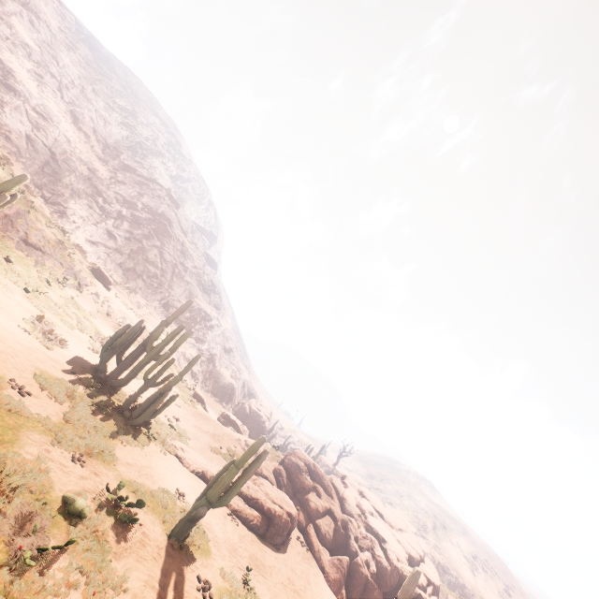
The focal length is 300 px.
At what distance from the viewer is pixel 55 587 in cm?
465

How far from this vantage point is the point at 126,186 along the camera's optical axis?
2039 inches

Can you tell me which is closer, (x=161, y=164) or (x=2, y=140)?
(x=2, y=140)

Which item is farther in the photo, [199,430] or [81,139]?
[81,139]

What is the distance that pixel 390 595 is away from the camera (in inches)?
609

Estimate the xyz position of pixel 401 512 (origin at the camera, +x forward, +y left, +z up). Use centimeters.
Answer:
(5903, -2002, -4197)

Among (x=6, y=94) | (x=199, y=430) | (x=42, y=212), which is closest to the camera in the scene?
(x=199, y=430)

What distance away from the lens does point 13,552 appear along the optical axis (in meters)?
4.75

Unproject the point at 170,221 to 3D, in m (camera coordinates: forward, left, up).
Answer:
(54.78, 23.54, 14.29)

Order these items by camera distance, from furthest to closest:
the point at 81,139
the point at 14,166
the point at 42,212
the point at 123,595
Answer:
the point at 81,139, the point at 14,166, the point at 42,212, the point at 123,595

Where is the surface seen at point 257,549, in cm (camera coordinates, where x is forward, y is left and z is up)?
(1209, 168, -1011)

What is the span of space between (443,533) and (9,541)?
7621 cm

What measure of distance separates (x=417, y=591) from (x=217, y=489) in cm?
1570

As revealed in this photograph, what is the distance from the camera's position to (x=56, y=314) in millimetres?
17281

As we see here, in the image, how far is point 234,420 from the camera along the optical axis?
32594 millimetres

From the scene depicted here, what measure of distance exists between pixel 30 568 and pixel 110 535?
213cm

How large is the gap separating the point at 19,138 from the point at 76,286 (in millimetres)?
25678

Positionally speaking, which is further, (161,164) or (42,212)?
(161,164)

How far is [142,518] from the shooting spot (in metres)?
7.96

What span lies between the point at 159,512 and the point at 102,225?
43040 millimetres

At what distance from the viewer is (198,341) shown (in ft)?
148

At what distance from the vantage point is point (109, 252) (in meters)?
39.2

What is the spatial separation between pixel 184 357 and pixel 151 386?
27.3 metres
